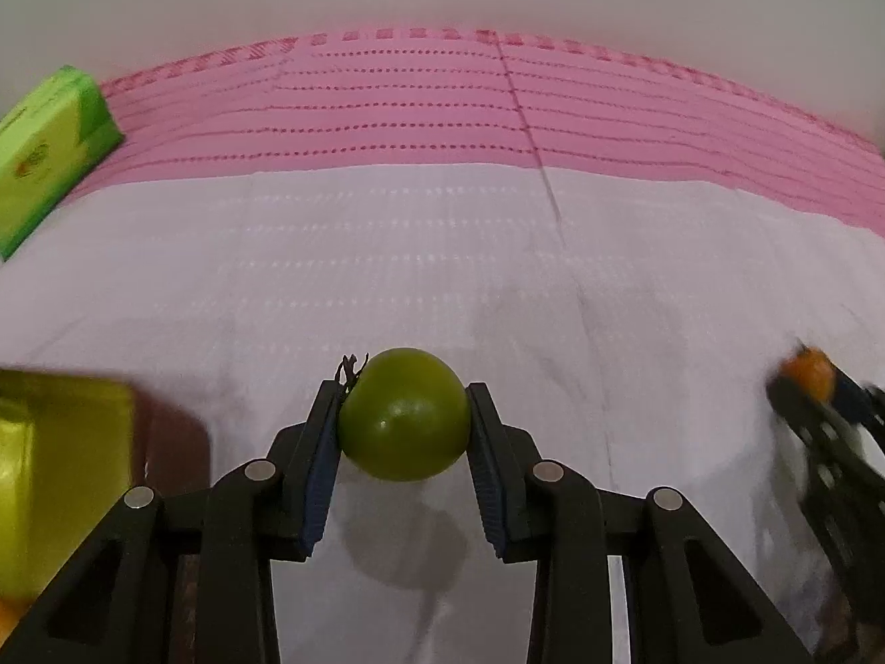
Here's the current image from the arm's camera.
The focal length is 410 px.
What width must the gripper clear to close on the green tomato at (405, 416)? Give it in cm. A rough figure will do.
I'd put it at 3 centimetres.
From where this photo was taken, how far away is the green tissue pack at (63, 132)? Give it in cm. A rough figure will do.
It's about 19 centimetres away.
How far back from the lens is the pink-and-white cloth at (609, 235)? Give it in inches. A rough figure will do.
Its depth is about 7 inches.
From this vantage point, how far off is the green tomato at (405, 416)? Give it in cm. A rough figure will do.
I'd estimate 10 centimetres.
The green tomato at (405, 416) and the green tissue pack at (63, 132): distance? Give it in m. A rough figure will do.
Best guess: 0.27 metres.
